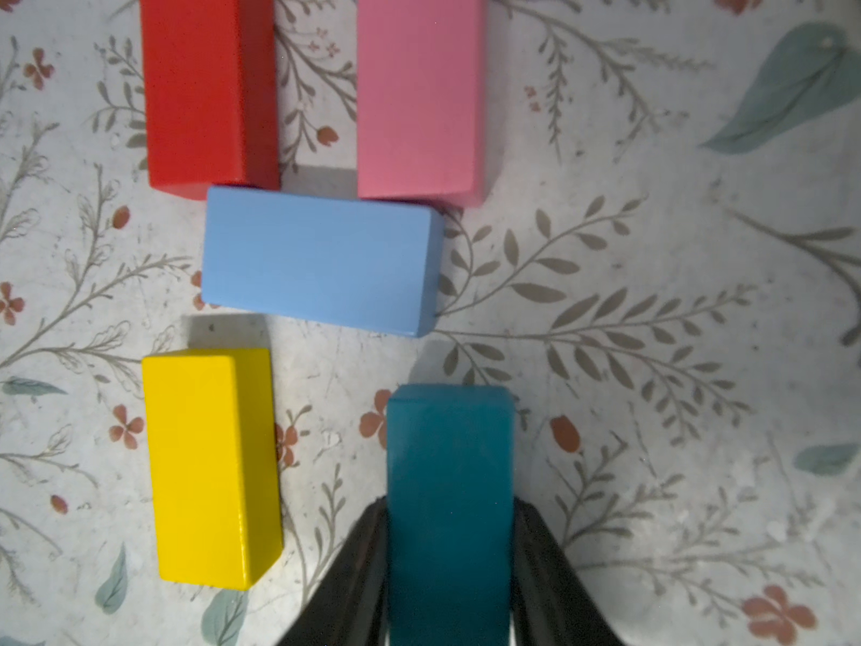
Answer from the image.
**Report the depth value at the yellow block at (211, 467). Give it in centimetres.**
9.8 centimetres.

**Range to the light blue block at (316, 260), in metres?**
0.088 metres.

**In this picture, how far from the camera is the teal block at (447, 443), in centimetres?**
8.2 centimetres.

